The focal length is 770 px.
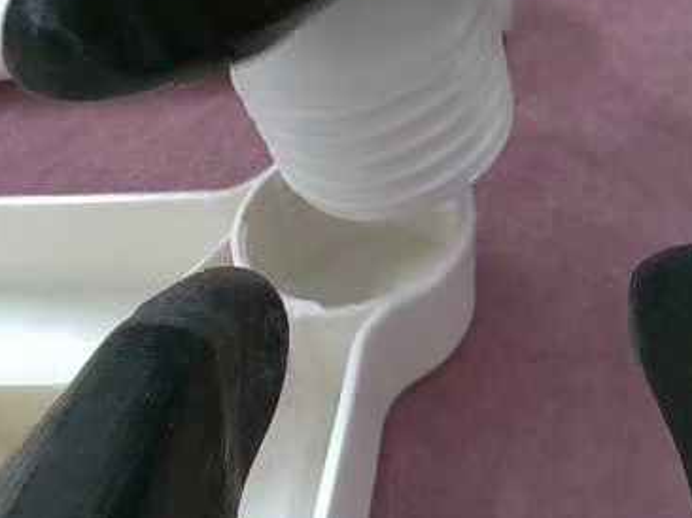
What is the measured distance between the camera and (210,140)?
25.9 centimetres

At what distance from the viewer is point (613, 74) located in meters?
0.249

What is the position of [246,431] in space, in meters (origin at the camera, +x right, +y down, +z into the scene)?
(-0.011, 0.019, 0.088)

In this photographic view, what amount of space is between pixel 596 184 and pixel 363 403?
0.101 metres

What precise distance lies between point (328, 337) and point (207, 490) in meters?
0.099

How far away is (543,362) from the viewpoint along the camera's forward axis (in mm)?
186

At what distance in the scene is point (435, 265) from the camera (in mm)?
165

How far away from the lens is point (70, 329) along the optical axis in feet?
0.726

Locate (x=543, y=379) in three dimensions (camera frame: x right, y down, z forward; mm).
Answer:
(47, 29, 183)

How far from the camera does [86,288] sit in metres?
0.229

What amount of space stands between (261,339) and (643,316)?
0.157ft

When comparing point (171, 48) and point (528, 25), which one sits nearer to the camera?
point (171, 48)

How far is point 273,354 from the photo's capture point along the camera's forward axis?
97 millimetres

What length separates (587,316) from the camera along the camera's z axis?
0.191 m

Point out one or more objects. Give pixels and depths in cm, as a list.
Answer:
- corner socket (346, 256): 18.7 cm

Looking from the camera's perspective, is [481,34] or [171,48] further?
[481,34]

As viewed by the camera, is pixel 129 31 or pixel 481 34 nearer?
pixel 129 31

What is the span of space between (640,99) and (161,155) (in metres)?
0.157
